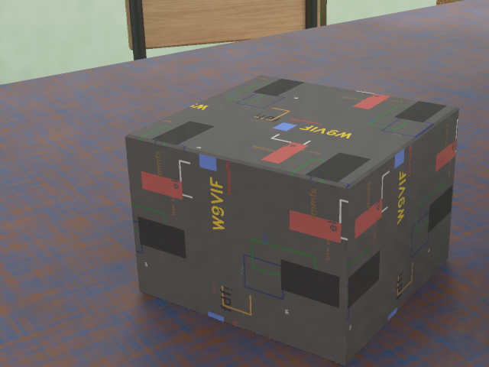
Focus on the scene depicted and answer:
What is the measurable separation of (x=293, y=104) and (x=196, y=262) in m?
0.069

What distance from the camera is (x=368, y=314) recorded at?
0.268 metres

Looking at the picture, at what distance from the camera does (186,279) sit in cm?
28.9

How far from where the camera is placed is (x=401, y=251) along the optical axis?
0.919 ft

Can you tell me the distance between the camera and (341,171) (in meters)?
0.246

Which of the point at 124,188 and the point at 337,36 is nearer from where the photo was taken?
the point at 124,188

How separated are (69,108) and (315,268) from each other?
0.963 ft

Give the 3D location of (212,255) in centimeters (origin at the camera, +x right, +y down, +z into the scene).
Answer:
(-1.0, 2.4, 27.8)

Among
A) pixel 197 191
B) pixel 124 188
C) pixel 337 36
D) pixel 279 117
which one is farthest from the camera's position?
pixel 337 36

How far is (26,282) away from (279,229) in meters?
0.112

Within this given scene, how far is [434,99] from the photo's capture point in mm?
503

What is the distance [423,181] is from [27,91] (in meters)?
0.334

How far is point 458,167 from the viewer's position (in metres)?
0.405

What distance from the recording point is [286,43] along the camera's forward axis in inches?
25.11

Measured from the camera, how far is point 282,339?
0.273m

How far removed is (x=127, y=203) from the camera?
378 mm

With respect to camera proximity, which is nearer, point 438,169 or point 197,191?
point 197,191

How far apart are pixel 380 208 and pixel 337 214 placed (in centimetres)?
2.2

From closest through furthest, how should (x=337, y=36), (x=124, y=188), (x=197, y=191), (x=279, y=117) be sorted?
(x=197, y=191) < (x=279, y=117) < (x=124, y=188) < (x=337, y=36)

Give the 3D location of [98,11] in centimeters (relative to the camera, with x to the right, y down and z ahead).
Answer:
(-61.8, -72.4, 354.5)

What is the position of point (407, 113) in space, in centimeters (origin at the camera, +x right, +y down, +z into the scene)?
(5.7, -2.4, 29.2)

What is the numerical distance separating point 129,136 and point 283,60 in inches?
12.89
